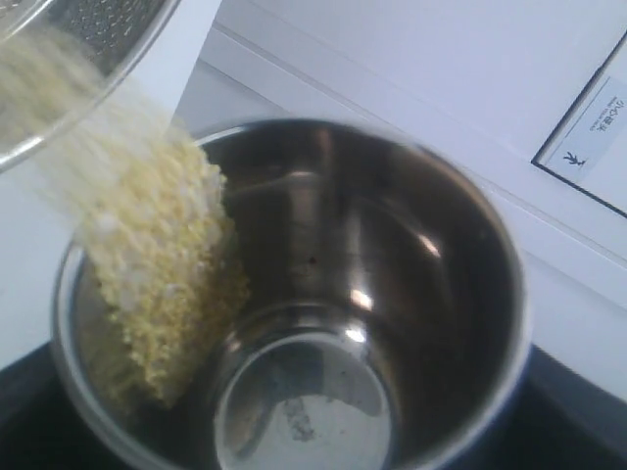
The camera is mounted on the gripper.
pixel column 481, row 134 depth (from camera) (inches) = 30.7
camera-to-pixel column 589, row 115 distance (inches) = 28.6
pixel column 289, row 44 z-depth (inches) = 32.0
estimated depth of pixel column 415, row 72 (inches) = 30.4
depth to pixel column 292, row 24 (inches) = 31.5
3D distance between pixel column 415, row 72 and pixel column 481, row 134 (inches) = 5.7
